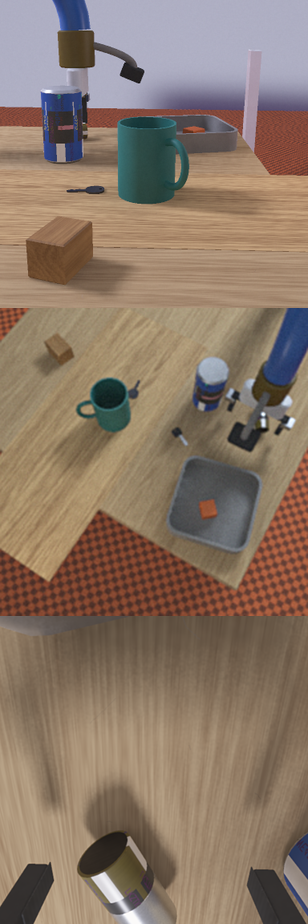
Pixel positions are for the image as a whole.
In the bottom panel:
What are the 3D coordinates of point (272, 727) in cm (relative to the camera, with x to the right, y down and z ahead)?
(6.1, -2.2, 12.4)

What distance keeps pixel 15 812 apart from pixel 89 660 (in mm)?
96

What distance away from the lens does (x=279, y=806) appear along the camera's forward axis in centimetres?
14.1

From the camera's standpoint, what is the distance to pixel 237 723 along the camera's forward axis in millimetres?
123

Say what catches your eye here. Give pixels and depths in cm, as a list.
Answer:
- battery [125, 881]: 12.0 cm

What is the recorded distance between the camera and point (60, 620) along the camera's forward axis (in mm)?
88

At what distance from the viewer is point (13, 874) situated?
156 mm

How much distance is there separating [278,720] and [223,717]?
28 millimetres

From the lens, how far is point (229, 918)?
0.574ft

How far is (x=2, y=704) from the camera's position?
0.12 meters

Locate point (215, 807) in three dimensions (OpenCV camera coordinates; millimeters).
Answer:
(36, 22, 141)

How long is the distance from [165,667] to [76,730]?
54 millimetres

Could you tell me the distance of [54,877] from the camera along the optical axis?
158 millimetres

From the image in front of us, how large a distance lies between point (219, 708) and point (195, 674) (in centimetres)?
2.0

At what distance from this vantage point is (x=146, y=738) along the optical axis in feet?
0.41
